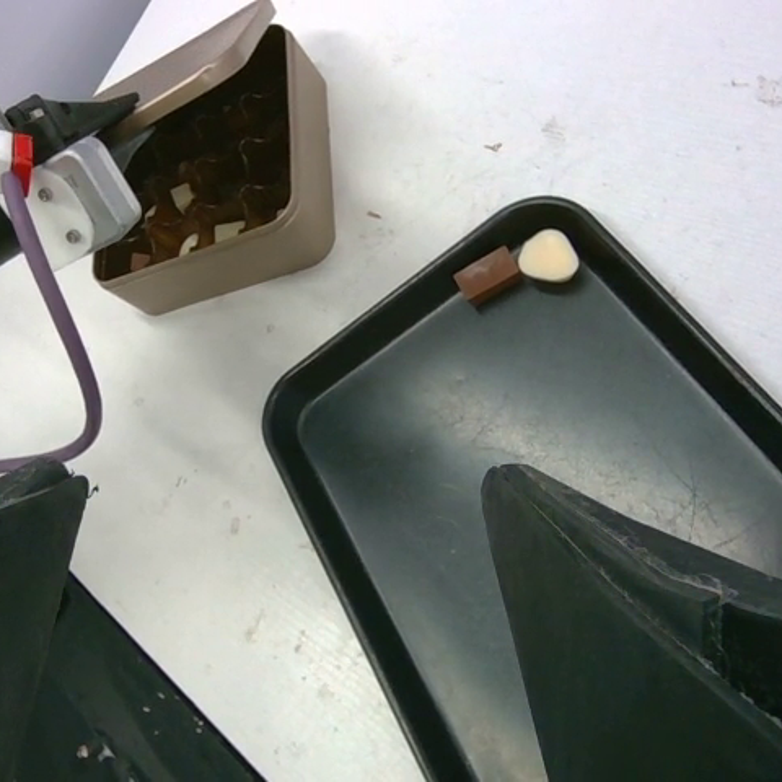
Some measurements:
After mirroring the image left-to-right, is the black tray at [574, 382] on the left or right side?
left
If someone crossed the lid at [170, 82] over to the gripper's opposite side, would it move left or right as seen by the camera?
right
